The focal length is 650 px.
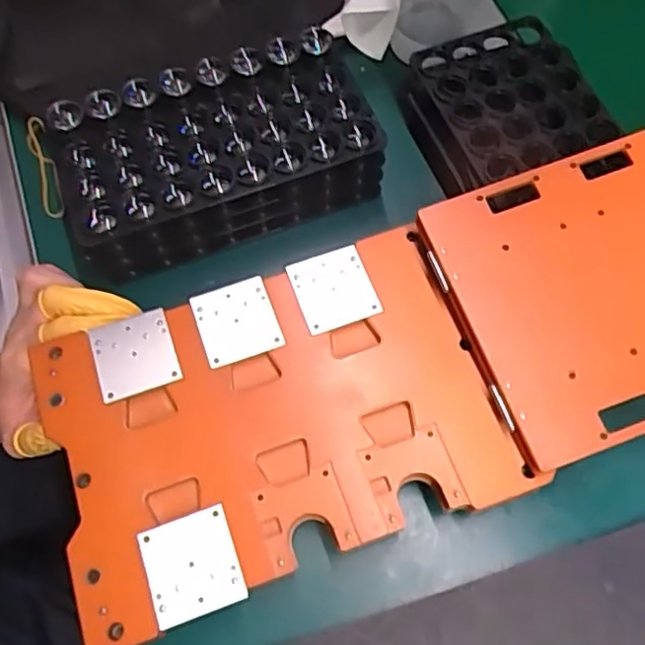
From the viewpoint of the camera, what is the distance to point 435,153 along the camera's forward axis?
0.448 meters

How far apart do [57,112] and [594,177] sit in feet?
1.063

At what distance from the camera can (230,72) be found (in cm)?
40.7

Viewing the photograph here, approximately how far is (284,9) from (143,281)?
23.7 centimetres

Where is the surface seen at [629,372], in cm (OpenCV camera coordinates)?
(16.2, 2.6, 34.3)

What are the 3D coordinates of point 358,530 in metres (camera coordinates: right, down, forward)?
(0.018, 0.106, 0.330)

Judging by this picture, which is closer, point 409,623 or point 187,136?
point 409,623

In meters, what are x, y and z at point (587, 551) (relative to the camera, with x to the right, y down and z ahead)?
(0.143, 0.124, 0.349)

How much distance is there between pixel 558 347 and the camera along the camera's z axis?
34.8cm

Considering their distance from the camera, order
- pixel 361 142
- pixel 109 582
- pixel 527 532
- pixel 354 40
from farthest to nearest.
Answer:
1. pixel 354 40
2. pixel 361 142
3. pixel 527 532
4. pixel 109 582

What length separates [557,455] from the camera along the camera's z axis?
32.9cm

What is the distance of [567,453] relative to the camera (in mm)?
329

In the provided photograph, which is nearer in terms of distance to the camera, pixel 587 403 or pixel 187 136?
pixel 587 403

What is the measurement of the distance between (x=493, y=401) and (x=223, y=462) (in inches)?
5.87

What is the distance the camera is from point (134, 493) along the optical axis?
13.30 inches

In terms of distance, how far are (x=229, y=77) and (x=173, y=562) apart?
0.287m

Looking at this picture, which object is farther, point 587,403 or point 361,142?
point 361,142

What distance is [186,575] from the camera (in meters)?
0.321

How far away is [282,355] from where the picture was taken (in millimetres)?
369

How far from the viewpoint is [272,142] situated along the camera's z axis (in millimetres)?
403

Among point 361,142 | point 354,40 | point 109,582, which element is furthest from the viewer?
point 354,40

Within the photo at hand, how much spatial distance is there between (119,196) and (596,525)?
331 mm

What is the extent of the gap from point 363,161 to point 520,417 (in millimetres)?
184
